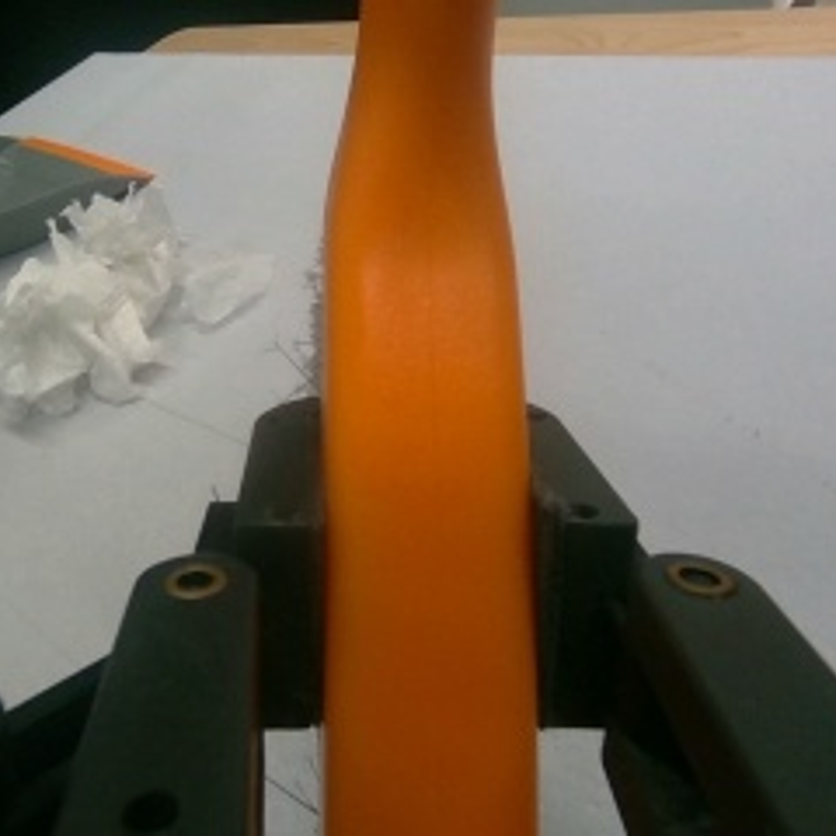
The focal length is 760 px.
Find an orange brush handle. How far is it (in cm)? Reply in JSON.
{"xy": [430, 607], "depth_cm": 7.6}
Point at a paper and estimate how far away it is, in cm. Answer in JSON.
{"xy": [60, 343], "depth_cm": 31.2}
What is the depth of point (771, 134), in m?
0.314
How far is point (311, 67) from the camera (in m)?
0.508
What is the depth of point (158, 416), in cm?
30.0
